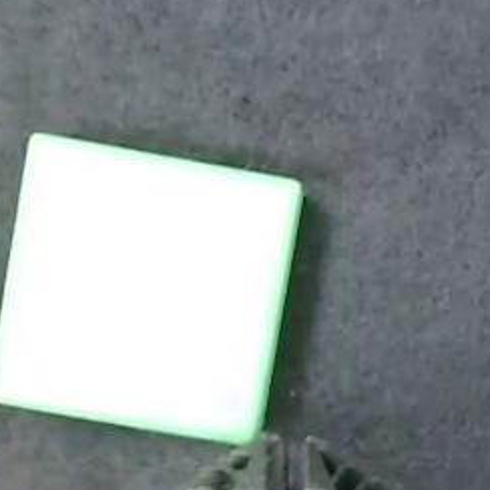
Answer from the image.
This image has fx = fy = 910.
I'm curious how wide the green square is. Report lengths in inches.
1.4
